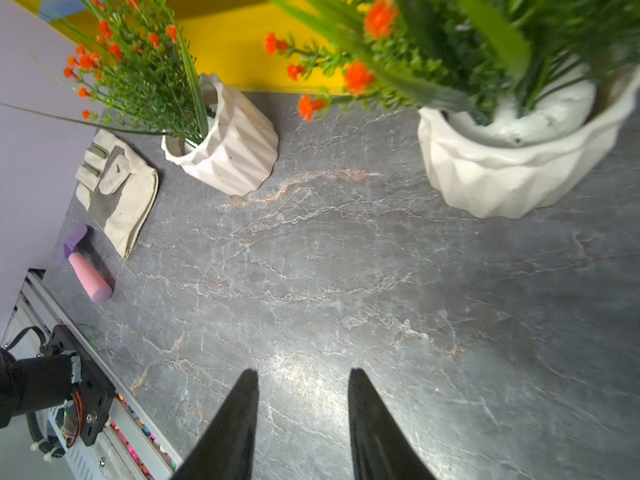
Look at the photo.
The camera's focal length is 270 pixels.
> Along the approach vector, what's the offset from the TCP to the white pot seen at 233,161?
about 0.183 metres
> Sighting down the gripper, is the white pot seen at 233,161 within 0.051 metres of that line? Yes or no?
no
